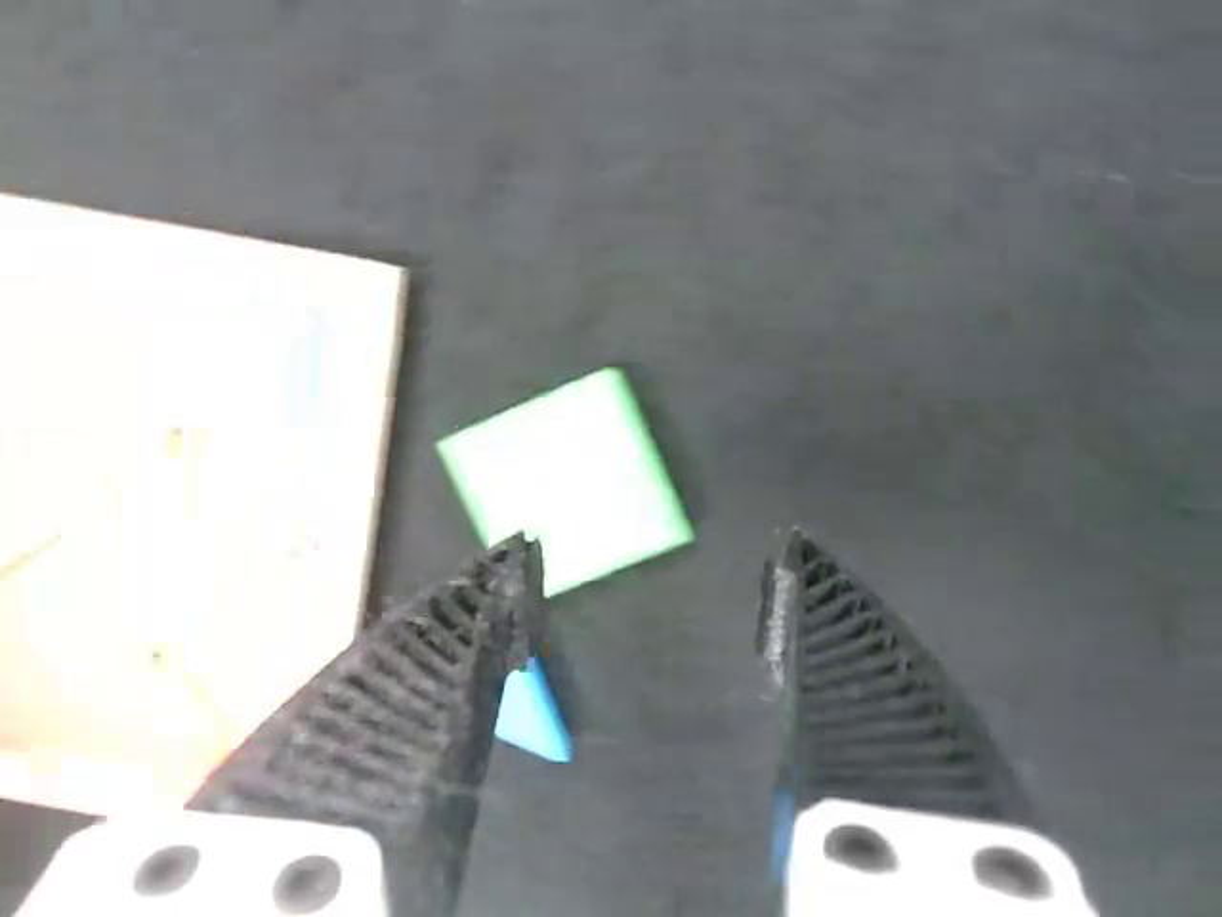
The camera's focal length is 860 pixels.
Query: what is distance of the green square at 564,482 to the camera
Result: 6in
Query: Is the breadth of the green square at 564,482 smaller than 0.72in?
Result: no
